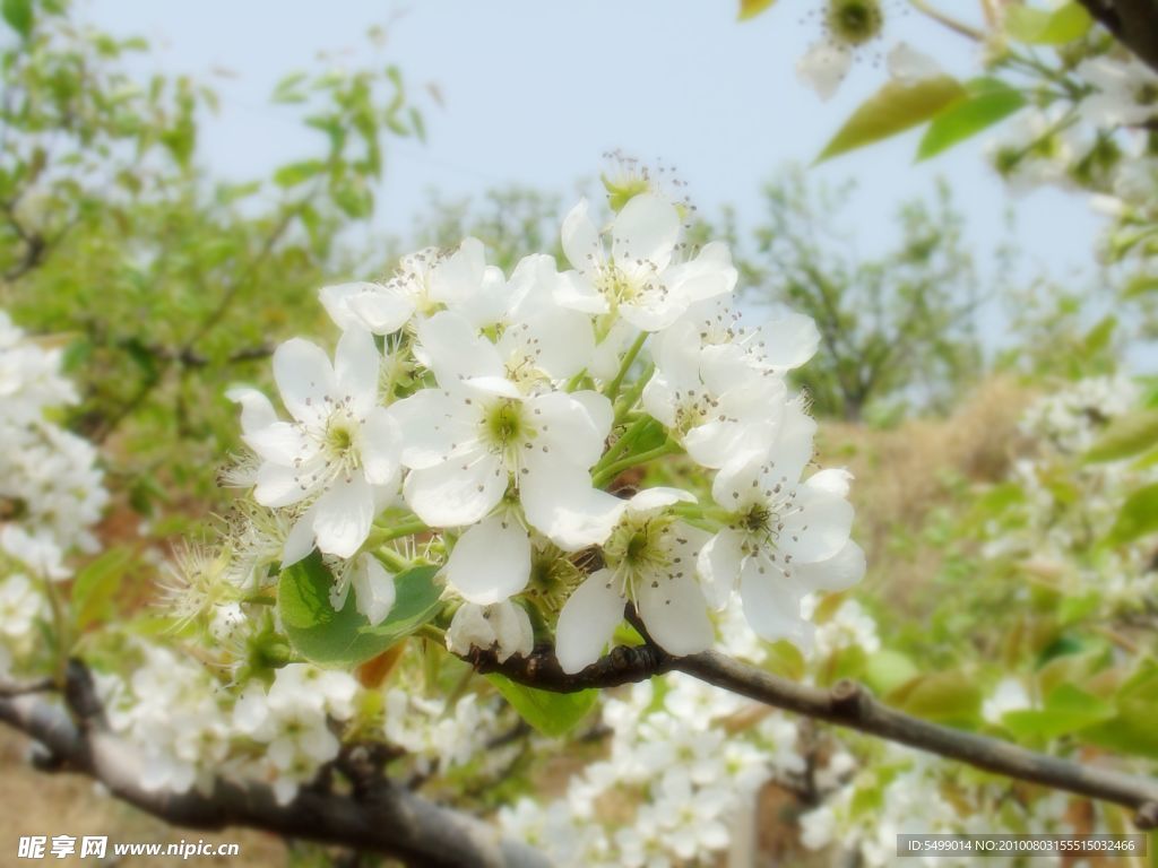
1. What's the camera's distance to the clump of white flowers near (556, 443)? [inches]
8.8
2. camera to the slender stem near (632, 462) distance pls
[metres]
0.232
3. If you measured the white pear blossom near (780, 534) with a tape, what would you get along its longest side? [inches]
1.4
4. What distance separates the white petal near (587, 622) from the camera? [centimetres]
22.0
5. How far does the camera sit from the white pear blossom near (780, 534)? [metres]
0.231
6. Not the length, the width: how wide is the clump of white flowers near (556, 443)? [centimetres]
9.1
